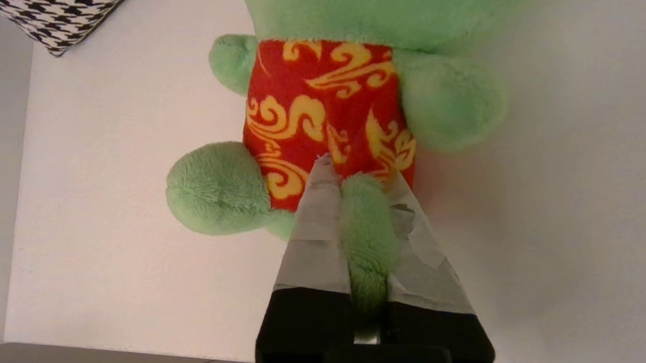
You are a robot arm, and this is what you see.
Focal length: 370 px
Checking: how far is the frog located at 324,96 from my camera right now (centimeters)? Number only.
13.6

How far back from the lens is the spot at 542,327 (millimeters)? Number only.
137

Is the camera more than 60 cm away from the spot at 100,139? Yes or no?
No

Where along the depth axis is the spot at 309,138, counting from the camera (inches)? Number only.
5.5

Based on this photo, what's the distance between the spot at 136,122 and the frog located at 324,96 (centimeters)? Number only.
22.1

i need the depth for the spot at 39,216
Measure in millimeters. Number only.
386

